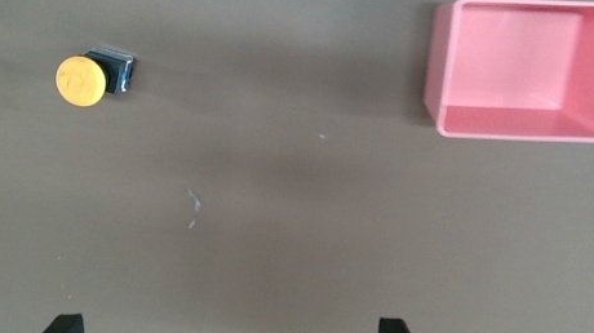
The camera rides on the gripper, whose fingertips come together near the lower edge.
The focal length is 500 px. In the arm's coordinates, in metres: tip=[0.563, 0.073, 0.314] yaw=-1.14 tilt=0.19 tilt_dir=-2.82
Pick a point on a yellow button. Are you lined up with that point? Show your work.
Yellow button: at (80, 76)
Going straight down, the gripper lands at: (260, 110)
Error right in the image: about -0.136 m
Error up in the image: about 0.046 m
Image right, in the arm's axes = (cos(yaw), sin(yaw)) = (cos(-1.14), sin(-1.14)) = (0.418, -0.909)
Image up, in the arm's axes = (-sin(yaw), cos(yaw)) = (0.909, 0.418)
Move = error right * image right + error up * image up = -0.136 * (0.418, -0.909) + 0.046 * (0.909, 0.418) = (-0.015, 0.143) m
New position = tip + move = (0.563, 0.073) + (-0.015, 0.143) = (0.548, 0.216) m
Distance to move = sqrt((-0.015)^2 + 0.143^2) = 0.144 m
Lined up (within 0.02 m)? 0.144 >= 0.02, so no
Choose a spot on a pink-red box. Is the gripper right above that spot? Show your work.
Pink-red box: at (522, 69)
Going straight down, the gripper lands at: (260, 110)
Error right in the image: about 0.240 m
Error up in the image: about 0.038 m
Image right, in the arm's axes = (cos(yaw), sin(yaw)) = (cos(-1.14), sin(-1.14)) = (0.418, -0.909)
Image up, in the arm's axes = (-sin(yaw), cos(yaw)) = (0.909, 0.418)
Move = error right * image right + error up * image up = 0.240 * (0.418, -0.909) + 0.038 * (0.909, 0.418) = (0.135, -0.202) m
New position = tip + move = (0.563, 0.073) + (0.135, -0.202) = (0.698, -0.129) m
Distance to move = sqrt(0.135^2 + (-0.202)^2) = 0.243 m
Lined up (within 0.02 m)? 0.243 >= 0.02, so no
